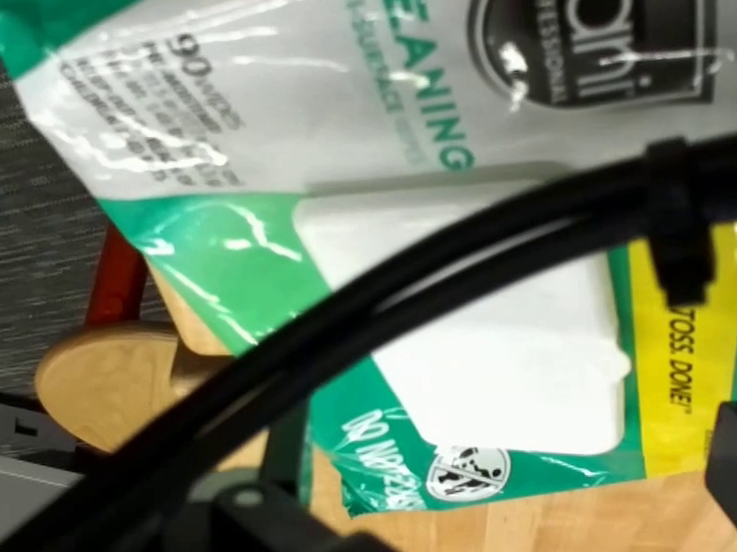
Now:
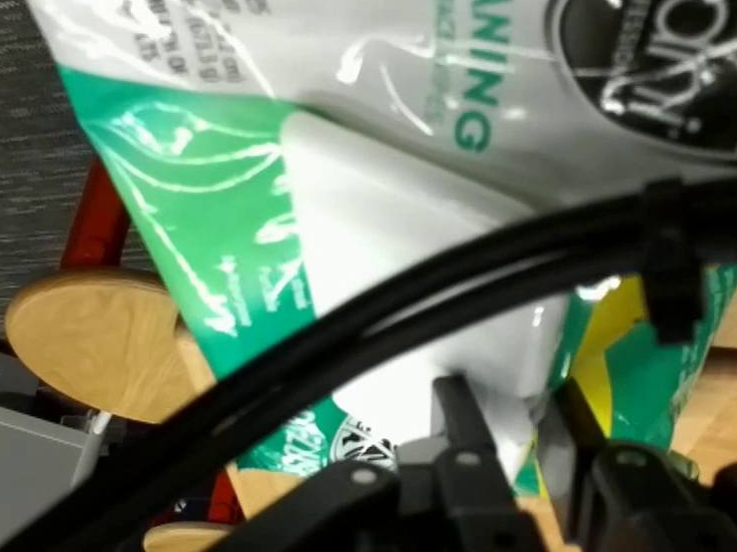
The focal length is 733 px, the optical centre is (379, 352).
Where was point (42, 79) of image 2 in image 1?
hidden
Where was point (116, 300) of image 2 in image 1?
[138, 353]
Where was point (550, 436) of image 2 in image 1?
moved
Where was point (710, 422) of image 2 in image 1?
hidden
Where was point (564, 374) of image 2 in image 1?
moved
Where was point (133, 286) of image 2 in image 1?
[153, 339]
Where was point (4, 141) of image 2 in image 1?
[27, 209]
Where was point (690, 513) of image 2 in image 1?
on the gripper
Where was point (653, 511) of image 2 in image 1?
on the gripper
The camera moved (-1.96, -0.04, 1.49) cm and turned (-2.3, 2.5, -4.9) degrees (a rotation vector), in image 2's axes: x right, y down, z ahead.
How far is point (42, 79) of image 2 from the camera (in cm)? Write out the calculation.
In image 1: hidden, so can't triangulate
Depth ≈ 128.7 cm
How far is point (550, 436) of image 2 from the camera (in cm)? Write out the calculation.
In image 1: it moved, so can't triangulate
Depth ≈ 16.3 cm
